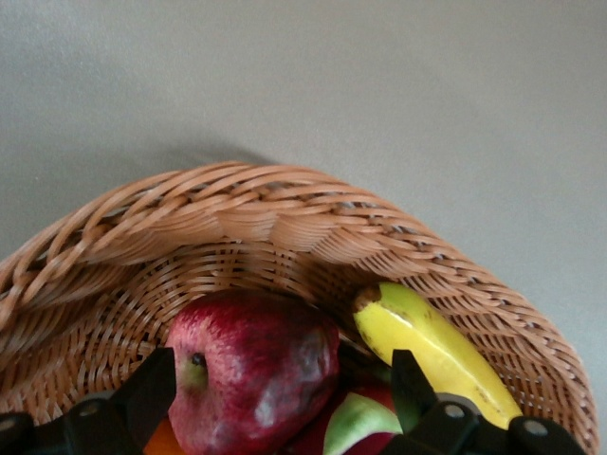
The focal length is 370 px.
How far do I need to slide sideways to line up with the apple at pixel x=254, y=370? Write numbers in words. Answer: Left one centimetre.
